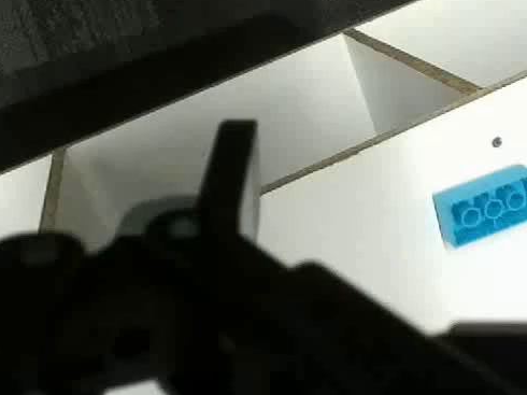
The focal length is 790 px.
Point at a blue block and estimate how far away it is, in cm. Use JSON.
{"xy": [490, 202], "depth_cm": 51.1}
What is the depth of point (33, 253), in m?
0.10
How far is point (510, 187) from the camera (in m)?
0.51
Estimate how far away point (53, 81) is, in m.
1.20
